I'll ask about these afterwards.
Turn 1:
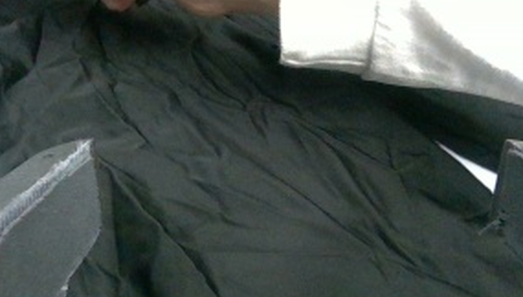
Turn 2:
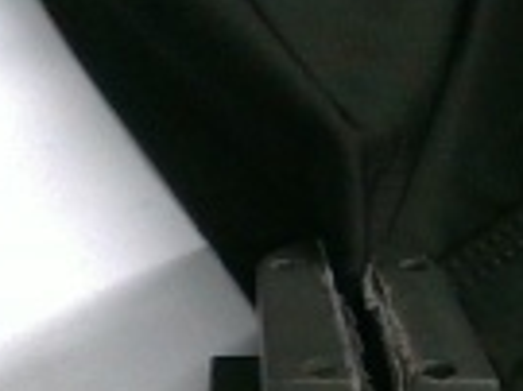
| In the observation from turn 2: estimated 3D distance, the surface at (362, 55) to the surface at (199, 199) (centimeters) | 4.7 |
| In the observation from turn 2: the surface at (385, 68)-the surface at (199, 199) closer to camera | surface at (199, 199) |
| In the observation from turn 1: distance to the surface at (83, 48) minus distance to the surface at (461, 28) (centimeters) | 6.2 |
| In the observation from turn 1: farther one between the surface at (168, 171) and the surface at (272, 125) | surface at (272, 125) |
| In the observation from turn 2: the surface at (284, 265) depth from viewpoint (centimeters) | 10.4 |
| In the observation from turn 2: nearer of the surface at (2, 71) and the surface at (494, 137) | surface at (2, 71) |
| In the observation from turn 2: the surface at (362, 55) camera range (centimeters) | 14.6 |
